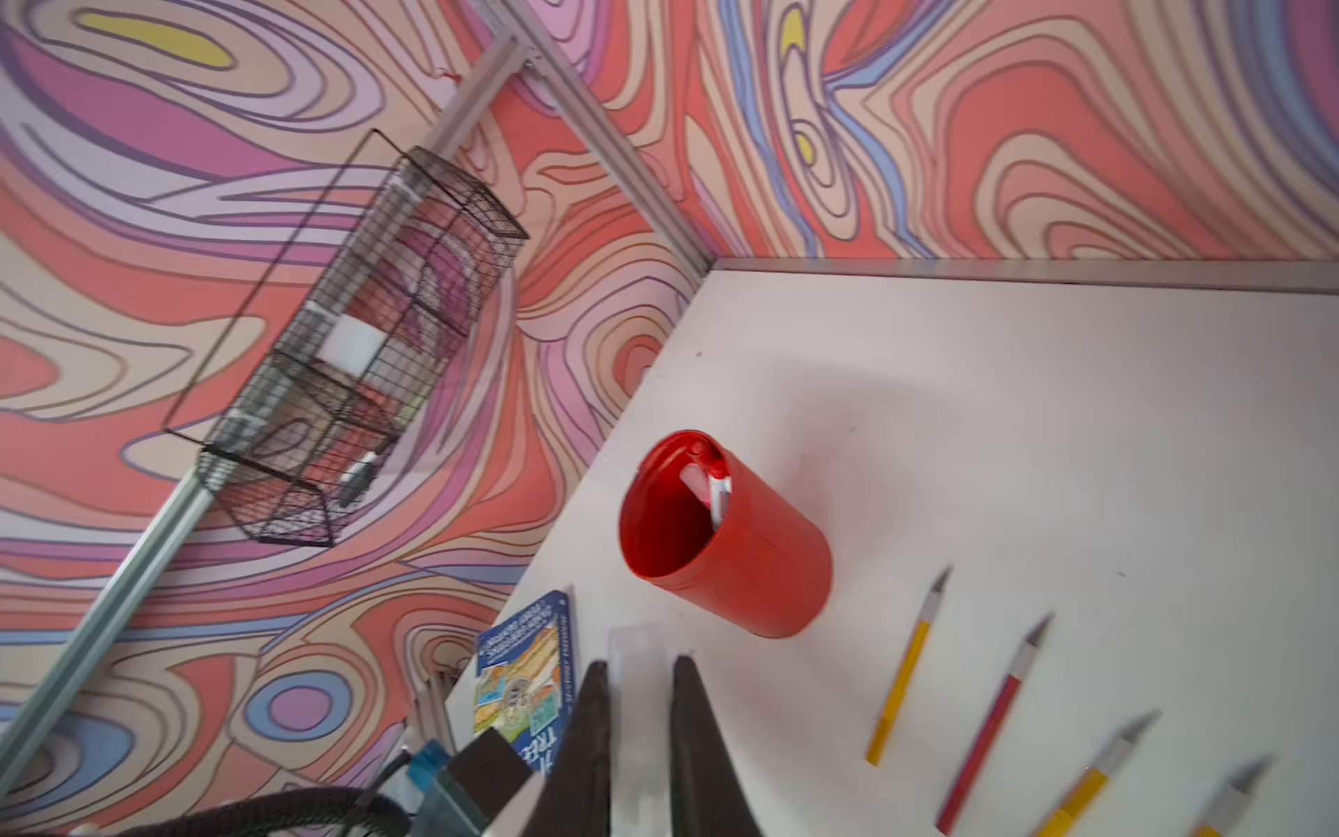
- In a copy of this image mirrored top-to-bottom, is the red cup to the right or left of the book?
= right
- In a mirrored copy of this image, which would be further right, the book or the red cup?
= the book
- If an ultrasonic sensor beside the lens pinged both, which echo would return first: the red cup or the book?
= the red cup
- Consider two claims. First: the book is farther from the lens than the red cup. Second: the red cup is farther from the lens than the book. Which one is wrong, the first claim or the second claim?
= the second claim
